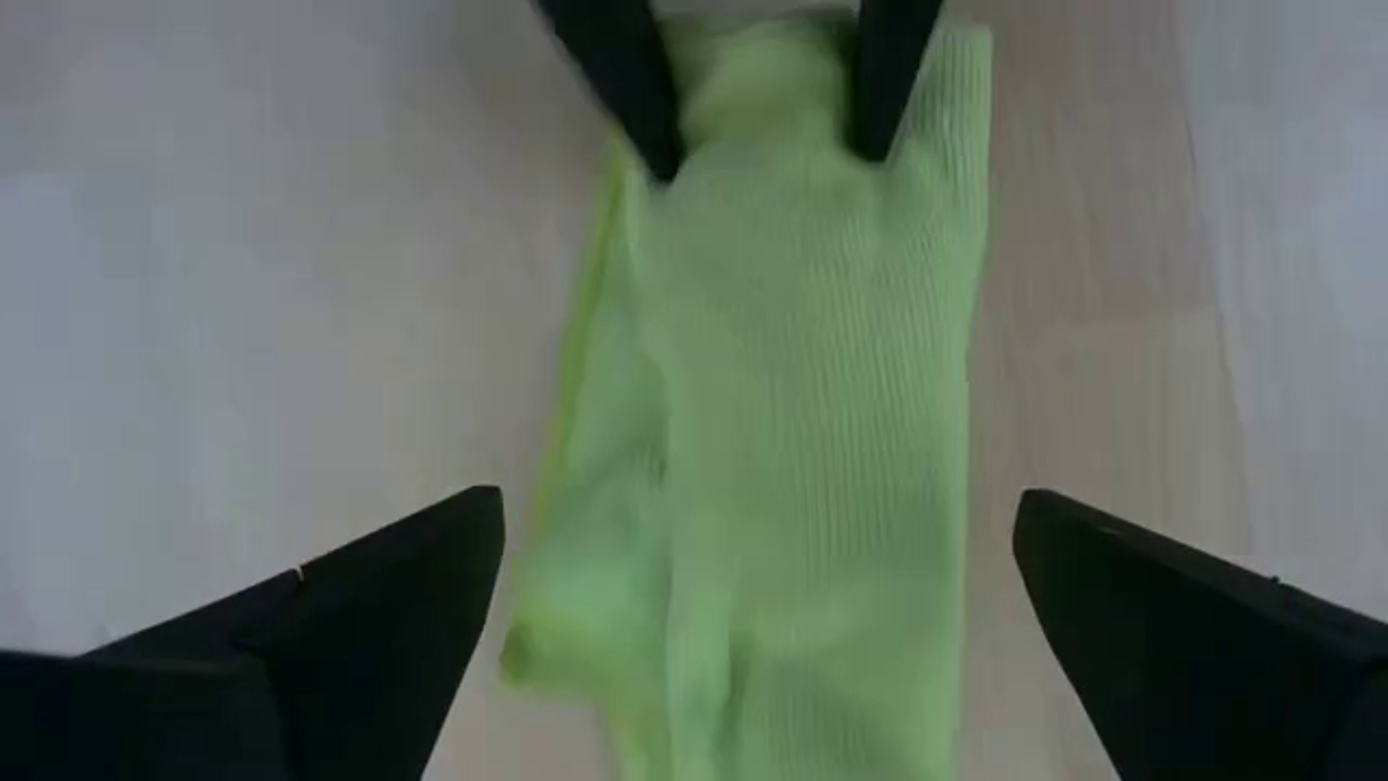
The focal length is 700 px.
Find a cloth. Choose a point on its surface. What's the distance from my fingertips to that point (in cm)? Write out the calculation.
Where the fingertips would meet: pixel (765, 520), depth: about 11.0 cm
Cloth: pixel (740, 586), depth: about 13.5 cm
Ahead = object depth - fingertip depth = 13.5 - 11.0 = 2.5 cm
Right of the fingertips: about -0.2 cm
Down from the fingertips: about 1.7 cm
Distance = sqrt(ahead^2 + right^2 + down^2) = sqrt(2.5^2 + (-0.2)^2 + 1.7^2) = 3.0 cm
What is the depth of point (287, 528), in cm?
16.7
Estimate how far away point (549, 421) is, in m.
0.161
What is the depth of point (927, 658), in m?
0.133
